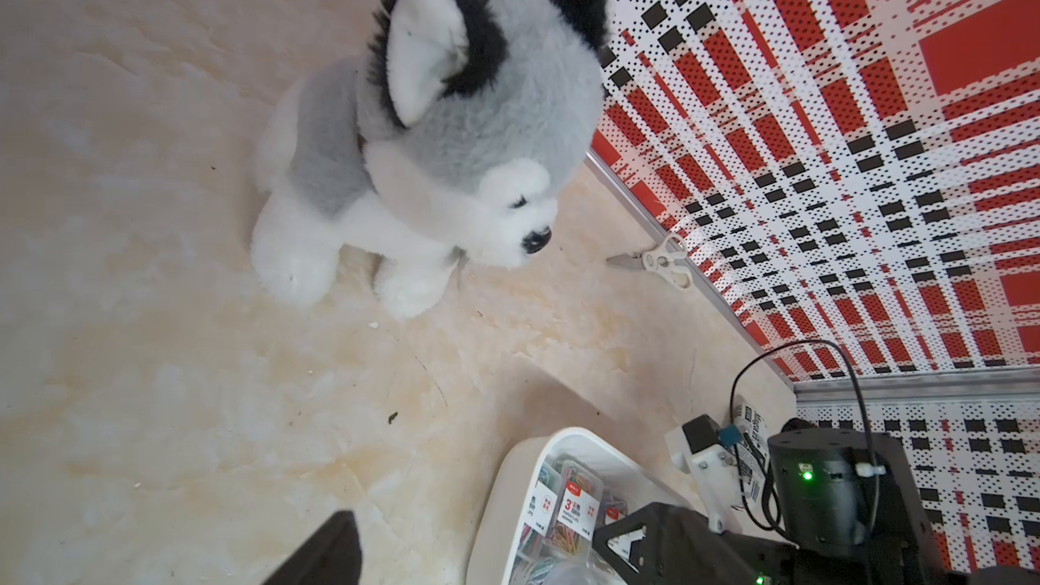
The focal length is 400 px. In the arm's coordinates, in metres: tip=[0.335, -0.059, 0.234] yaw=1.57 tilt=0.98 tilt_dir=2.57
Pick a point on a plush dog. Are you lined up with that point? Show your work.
Plush dog: pixel (422, 150)
Spot straight below the gripper: (295, 472)
Error right in the image ~ -0.010 m (measured parallel to the ground, though from here the point appears right of the landing spot)
Error up in the image ~ 0.119 m
Image right, in the arm's axes = (cos(yaw), sin(yaw)) = (cos(1.57), sin(1.57)) = (0.001, 1.000)
Image up, in the arm's axes = (-sin(yaw), cos(yaw)) = (-1.000, 0.001)
Move = error right * image right + error up * image up = -0.010 * (0.001, 1.000) + 0.119 * (-1.000, 0.001) = (-0.119, -0.010) m
Target = tip + move = (0.335, -0.059) + (-0.119, -0.010) = (0.216, -0.069) m
Length of the move = sqrt((-0.119)**2 + (-0.010)**2) = 0.119 m
Lined up (within 0.02 m)? 0.119 >= 0.02, so no
